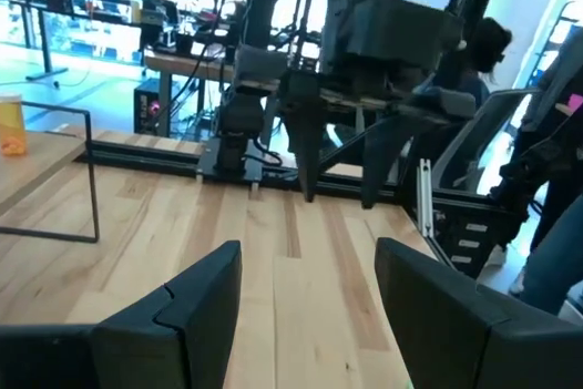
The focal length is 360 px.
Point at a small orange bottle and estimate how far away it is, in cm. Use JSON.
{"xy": [7, 101], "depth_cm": 32.9}
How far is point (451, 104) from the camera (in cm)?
26.5
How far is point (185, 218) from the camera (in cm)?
57.4
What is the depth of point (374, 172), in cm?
27.6
